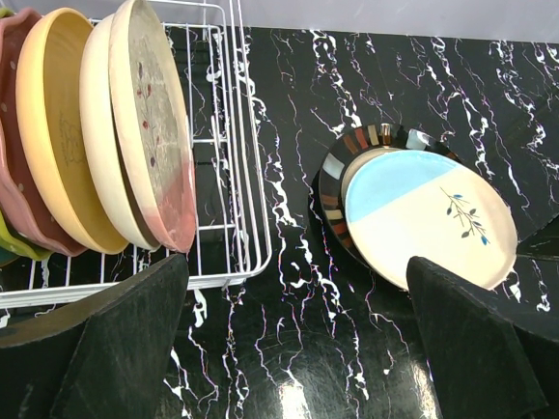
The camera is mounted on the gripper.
- how far forward along the gripper's axis is the dark striped plate at (362,144) relative to the finger tips
Options: 14.1cm | 20.9cm | 31.0cm
- 31.0cm
- Determine whether the yellow plate at (50,57) is positioned to the right of the gripper in the frame.
Options: No | Yes
- No
- fingertips to the yellow plate at (50,57), forward component along the approach axis only?
Options: 21.8cm | 43.8cm | 15.4cm | 30.9cm
- 15.4cm
